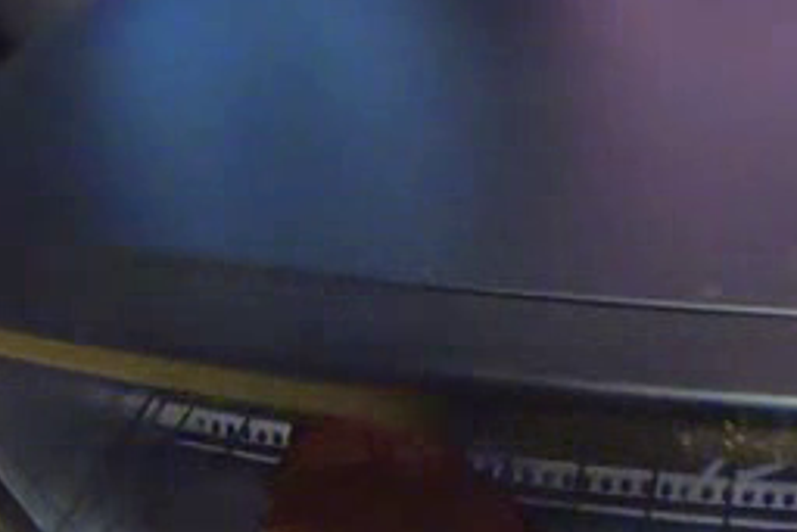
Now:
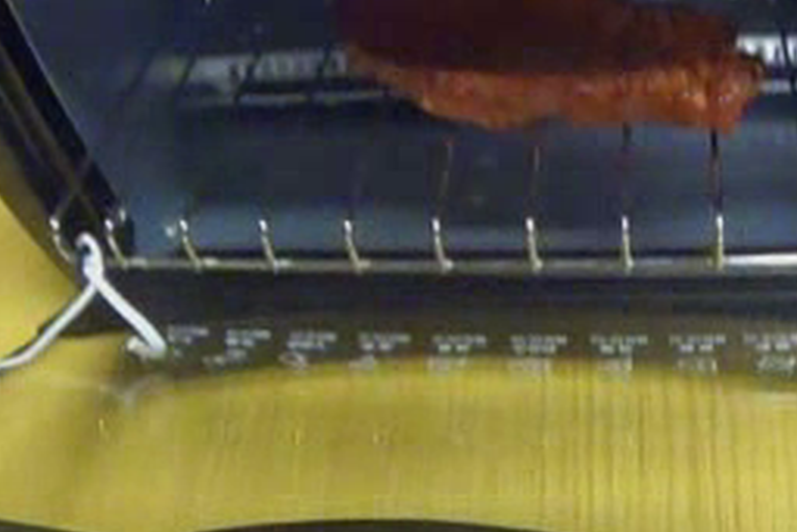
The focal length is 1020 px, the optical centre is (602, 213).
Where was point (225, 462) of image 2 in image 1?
out of view
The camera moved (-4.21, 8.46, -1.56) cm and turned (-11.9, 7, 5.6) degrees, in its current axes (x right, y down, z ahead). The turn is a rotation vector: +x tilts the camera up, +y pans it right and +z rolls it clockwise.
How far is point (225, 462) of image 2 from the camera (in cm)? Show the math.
In image 1: out of view, so can't triangulate
Depth ≈ 26.8 cm
